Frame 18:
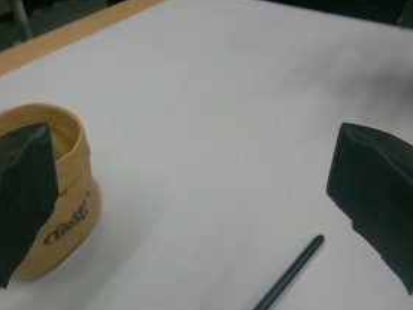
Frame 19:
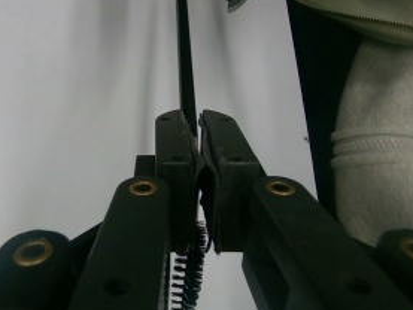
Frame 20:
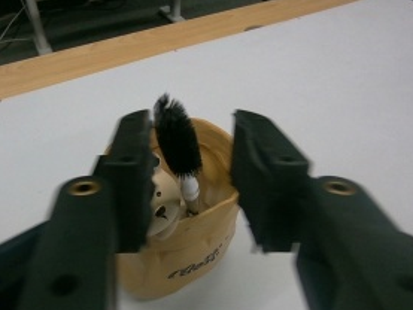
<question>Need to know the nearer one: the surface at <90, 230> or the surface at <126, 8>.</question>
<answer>the surface at <90, 230></answer>
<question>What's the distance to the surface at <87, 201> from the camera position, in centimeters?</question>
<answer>7.2 cm</answer>
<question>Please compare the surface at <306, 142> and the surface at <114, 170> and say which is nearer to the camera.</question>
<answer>the surface at <114, 170></answer>
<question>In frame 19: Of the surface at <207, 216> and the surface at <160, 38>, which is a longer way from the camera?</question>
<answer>the surface at <160, 38></answer>
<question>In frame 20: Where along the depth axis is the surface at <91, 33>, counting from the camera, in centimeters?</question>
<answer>176.4 cm</answer>
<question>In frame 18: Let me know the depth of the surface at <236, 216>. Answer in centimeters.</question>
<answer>24.2 cm</answer>
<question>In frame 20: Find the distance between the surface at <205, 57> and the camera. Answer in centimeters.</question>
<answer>38.1 cm</answer>
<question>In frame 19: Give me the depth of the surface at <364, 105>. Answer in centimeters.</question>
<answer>25.3 cm</answer>
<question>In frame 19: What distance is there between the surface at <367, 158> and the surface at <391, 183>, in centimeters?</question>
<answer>2.2 cm</answer>
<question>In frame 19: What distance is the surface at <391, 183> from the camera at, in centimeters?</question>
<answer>23.2 cm</answer>
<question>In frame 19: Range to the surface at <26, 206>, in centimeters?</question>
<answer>17.9 cm</answer>
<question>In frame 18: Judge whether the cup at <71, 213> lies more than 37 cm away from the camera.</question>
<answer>no</answer>
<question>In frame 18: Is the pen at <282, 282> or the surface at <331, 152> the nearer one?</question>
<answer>the pen at <282, 282></answer>
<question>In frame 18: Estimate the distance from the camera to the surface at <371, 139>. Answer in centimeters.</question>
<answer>8.5 cm</answer>
